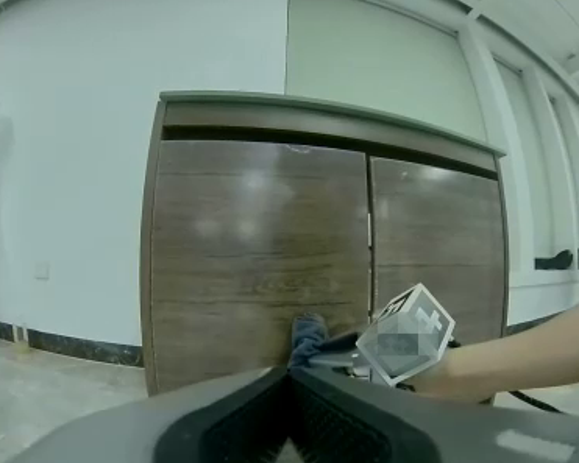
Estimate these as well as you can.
Question: Is the spot at pixel column 439, row 374 further back in the scene than the spot at pixel column 408, row 162? (Y/N)
Answer: N

Question: Distance of the spot at pixel column 462, row 78 from the lens, in cm? Digits only.
Answer: 144.8

Question: Which one is less deep in the scene, the spot at pixel column 166, row 226 or the spot at pixel column 440, row 88?
Answer: spot at pixel column 166, row 226

